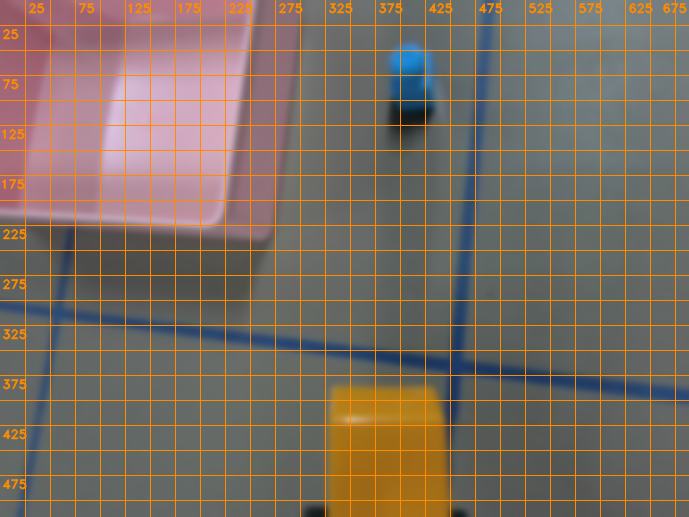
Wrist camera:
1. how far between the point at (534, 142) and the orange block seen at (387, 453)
33.4 centimeters
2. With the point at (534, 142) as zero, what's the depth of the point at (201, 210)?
8.0 centimeters
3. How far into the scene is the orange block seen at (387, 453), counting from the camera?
14.3 centimeters
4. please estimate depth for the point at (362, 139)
45.6 centimeters
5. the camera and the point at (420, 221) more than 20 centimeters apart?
yep
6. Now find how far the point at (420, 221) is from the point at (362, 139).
9.0 centimeters
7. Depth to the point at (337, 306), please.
44.0 centimeters
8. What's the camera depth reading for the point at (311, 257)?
45.3 centimeters
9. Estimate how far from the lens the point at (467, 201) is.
42.1 centimeters
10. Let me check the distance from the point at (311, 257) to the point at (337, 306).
4.8 centimeters
